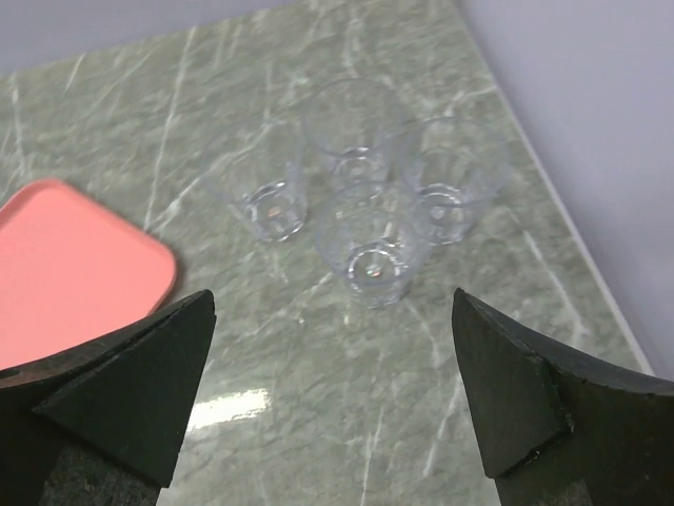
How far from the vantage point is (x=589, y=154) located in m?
0.37

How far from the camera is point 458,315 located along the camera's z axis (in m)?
0.14

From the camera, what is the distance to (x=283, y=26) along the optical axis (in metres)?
0.52

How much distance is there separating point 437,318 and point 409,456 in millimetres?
112

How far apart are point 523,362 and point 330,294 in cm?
29.4

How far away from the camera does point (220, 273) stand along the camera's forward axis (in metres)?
0.39

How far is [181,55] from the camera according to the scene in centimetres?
51.9

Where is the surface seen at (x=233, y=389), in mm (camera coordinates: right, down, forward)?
(-95, 117, 350)

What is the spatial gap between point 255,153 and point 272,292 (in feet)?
0.53

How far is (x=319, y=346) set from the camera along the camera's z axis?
1.176 ft

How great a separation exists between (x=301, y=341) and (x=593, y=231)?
28.4 centimetres

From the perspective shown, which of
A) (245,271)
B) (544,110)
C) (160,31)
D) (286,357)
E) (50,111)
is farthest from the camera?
(160,31)

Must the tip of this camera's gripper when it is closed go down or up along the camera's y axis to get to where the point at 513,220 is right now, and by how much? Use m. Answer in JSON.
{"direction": "up", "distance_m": 0.047}

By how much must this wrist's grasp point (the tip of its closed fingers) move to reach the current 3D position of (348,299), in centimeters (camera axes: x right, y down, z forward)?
(0.8, 2.5, 22.4)

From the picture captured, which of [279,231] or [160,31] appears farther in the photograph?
[160,31]

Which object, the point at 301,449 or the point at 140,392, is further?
the point at 301,449

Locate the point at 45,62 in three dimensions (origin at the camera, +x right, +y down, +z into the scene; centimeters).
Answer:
(-39.1, -24.6, 53.6)

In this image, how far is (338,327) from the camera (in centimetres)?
36.4

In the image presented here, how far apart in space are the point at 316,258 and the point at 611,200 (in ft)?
0.88

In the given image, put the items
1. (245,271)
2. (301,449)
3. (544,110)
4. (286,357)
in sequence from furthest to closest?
(544,110)
(245,271)
(286,357)
(301,449)

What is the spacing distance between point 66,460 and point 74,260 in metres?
0.41

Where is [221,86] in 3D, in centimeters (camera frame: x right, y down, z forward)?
(-14.7, -19.5, 49.1)

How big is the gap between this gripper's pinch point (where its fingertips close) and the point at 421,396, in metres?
0.22

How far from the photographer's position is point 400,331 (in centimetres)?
35.8

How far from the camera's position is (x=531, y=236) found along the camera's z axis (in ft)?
1.25

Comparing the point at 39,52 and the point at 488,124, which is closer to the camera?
the point at 488,124

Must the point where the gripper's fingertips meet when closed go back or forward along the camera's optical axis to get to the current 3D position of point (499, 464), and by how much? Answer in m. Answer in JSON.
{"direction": "back", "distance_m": 0.048}
